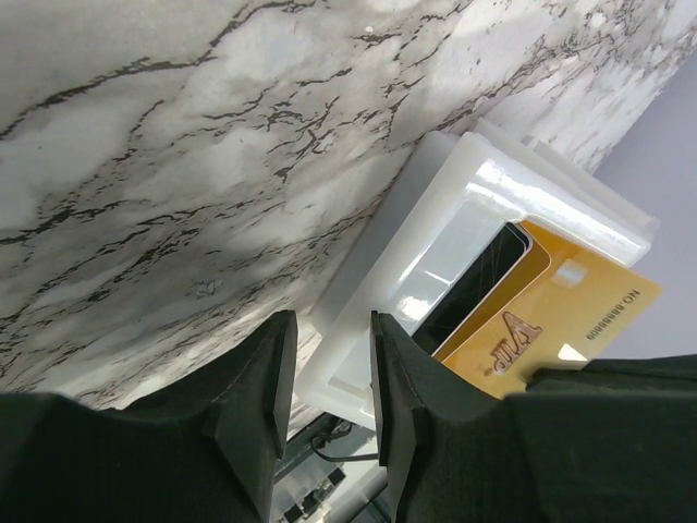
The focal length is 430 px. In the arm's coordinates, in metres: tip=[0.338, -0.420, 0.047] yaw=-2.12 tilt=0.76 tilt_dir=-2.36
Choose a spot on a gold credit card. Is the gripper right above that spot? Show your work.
Gold credit card: at (562, 304)
Going straight down, the gripper lands at: (288, 275)
Offset right in the image ≈ 0.062 m
Offset up in the image ≈ 0.004 m
Image right, in the arm's axes = (cos(yaw), sin(yaw)) = (cos(-2.12), sin(-2.12)) = (-0.522, -0.853)
Image up, in the arm's axes = (-sin(yaw), cos(yaw)) = (0.853, -0.522)
Move = offset right × image right + offset up × image up = 0.062 × (-0.522, -0.853) + 0.004 × (0.853, -0.522) = (-0.029, -0.055) m
New position = tip + move = (0.338, -0.420) + (-0.029, -0.055) = (0.309, -0.475) m
Length of the move = √((-0.029)² + (-0.055)²) = 0.062 m
Lined up (within 0.02 m)? 0.062 ≥ 0.02, so no
